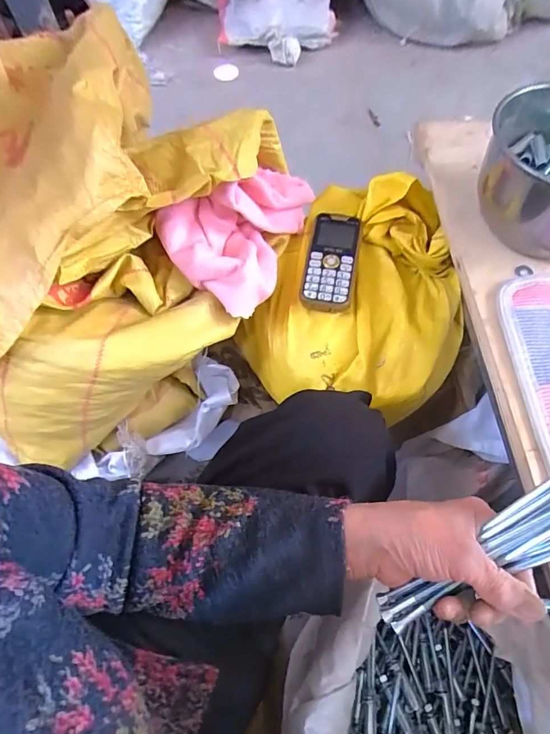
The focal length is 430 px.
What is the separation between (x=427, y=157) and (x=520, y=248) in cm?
19.5

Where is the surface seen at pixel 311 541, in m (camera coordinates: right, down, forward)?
(0.027, 0.124, 0.285)

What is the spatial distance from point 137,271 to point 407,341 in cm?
29.9

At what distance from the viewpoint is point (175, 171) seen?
486 mm

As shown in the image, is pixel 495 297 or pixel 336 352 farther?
pixel 336 352

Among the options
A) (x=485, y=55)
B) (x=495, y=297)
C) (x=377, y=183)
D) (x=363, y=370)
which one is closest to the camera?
(x=495, y=297)

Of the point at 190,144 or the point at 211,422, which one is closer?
the point at 190,144

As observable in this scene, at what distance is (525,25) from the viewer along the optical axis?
75.47 inches

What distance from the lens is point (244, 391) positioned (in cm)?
58.6

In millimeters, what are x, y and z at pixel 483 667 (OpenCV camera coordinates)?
(241, 349, 424)

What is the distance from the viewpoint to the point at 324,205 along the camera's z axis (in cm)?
55.8

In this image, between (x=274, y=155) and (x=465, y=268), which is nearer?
(x=465, y=268)

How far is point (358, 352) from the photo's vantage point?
473 millimetres

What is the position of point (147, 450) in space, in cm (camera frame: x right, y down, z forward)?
(-16.1, 11.4, 57.4)

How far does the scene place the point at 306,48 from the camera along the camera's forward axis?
1.79m

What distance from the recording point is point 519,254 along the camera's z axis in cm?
43.2

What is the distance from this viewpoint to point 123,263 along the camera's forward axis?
478 mm

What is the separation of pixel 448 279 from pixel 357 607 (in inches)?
15.72

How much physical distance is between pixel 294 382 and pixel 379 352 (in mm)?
103

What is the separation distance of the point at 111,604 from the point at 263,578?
4.57 inches

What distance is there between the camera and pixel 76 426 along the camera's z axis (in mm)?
506

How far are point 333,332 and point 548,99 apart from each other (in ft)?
1.03

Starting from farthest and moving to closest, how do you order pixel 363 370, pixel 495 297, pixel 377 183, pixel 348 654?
pixel 377 183 → pixel 363 370 → pixel 495 297 → pixel 348 654
